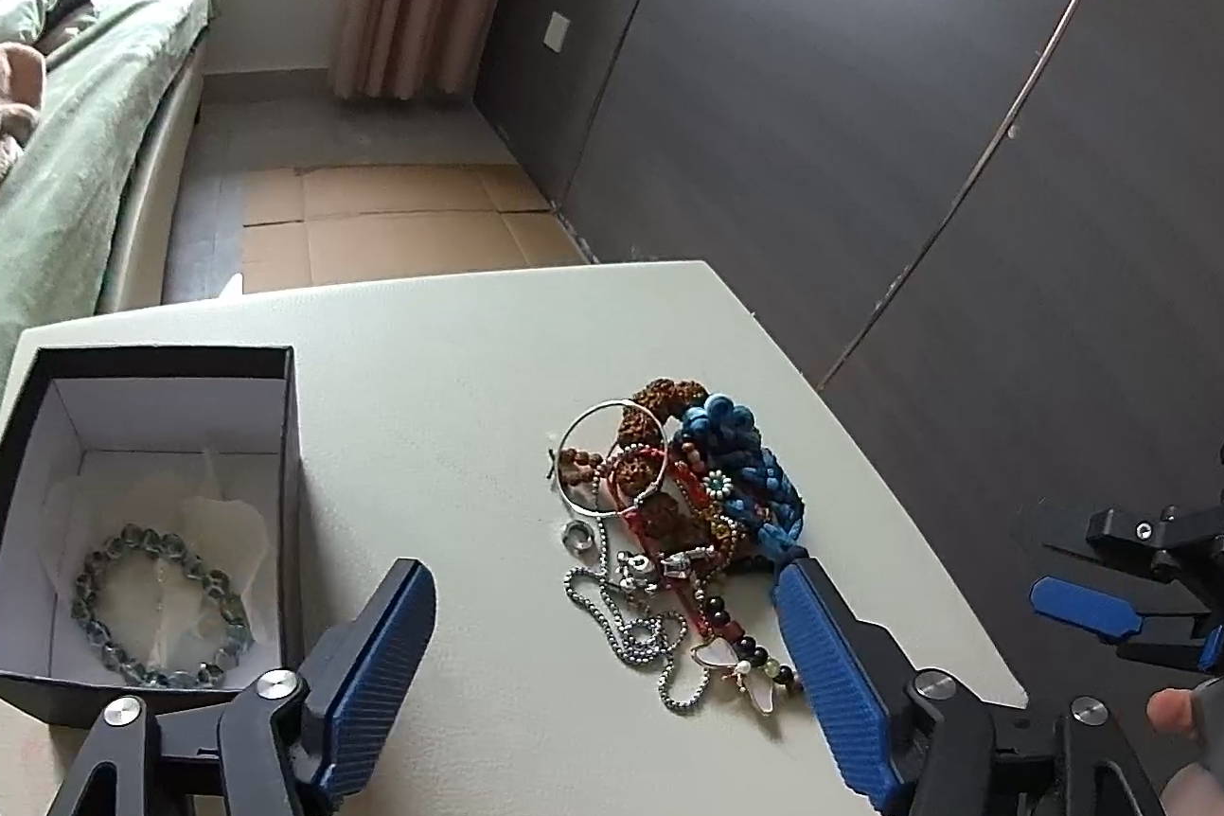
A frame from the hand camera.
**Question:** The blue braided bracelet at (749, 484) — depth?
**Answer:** 25.7 cm

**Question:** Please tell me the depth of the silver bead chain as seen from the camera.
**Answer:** 20.9 cm

